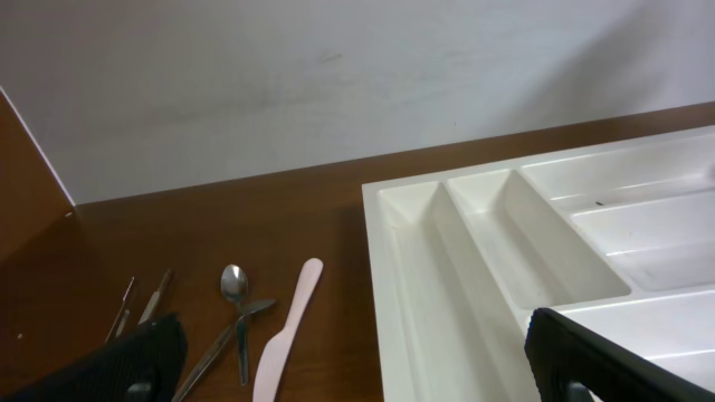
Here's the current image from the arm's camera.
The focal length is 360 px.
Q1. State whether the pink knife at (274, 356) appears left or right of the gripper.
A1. Left, that's it.

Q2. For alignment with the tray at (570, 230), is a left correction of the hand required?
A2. No

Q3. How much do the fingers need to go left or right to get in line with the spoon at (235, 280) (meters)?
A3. 0.126 m to the left, approximately.

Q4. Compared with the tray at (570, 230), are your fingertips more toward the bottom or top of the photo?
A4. The fingertips are closer to the bottom edge than the tray at (570, 230).

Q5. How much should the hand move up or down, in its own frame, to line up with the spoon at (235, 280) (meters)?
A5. For the arm to point straight at the spoon at (235, 280), its up/down shift in the gripper's frame is 0.162 m down.

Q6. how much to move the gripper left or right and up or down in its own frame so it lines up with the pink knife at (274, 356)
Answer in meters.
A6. It's 0.070 m to the left and 0.176 m down in the gripper's frame.

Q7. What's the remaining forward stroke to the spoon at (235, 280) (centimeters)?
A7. Approximately 22.4 cm.

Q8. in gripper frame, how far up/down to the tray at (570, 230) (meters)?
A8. The gripper's vertical error to the tray at (570, 230), expressed in its own frame, is 0.087 m down.

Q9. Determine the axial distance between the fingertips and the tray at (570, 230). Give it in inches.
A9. Close to 7.8 in.

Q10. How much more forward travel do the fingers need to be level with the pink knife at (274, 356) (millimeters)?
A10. Approximately 142 mm.

